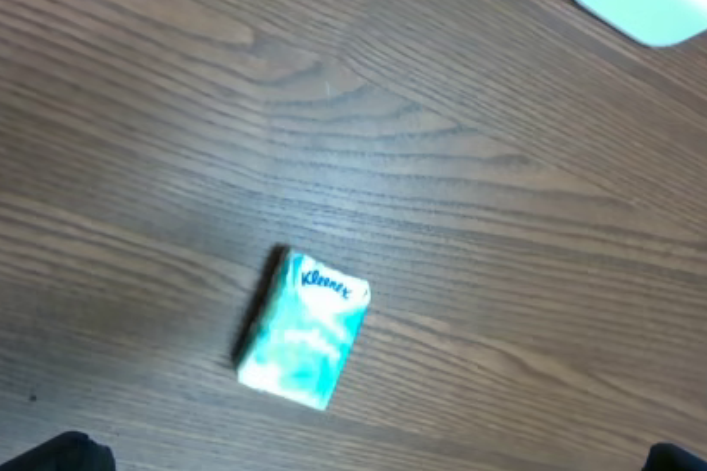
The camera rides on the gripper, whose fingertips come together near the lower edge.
Depth-wise, along the approach, the small teal pack lies in front of the fingers by 18.7 centimeters.
Lining my fingers up with the small teal pack takes a sideways move of 2.7 centimeters to the left.
